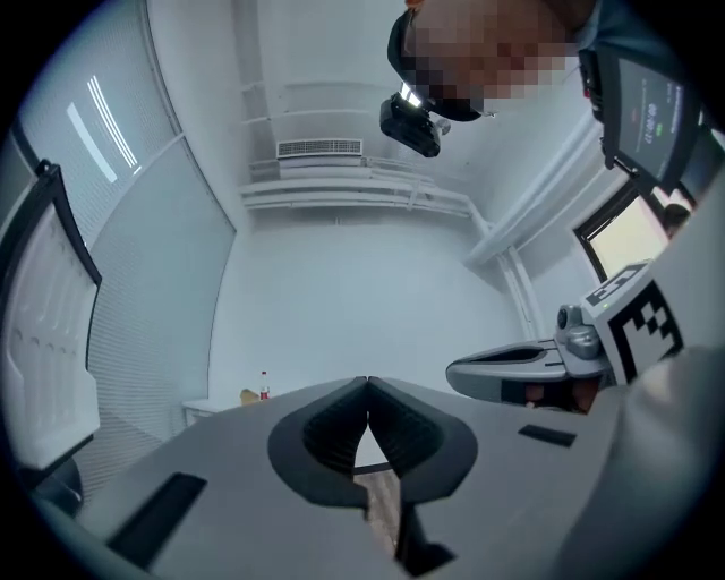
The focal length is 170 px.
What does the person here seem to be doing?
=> Operating hand-held grippers
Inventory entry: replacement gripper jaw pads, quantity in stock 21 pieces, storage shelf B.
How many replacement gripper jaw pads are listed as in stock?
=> The inventory lists 21 pieces in stock.
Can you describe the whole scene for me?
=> This is a fisheye view of a pale room with white walls, pipes along the ceiling and a vent high up. A dark-jawed gripper fills the lower part, and another gripper device is on the right. A person wearing headgear with a device attached leans in at the top, with their face blurred.
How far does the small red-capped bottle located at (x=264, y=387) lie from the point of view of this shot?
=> Around 3.2 feet.
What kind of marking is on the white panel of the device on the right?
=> A black-and-white square-patterned marker
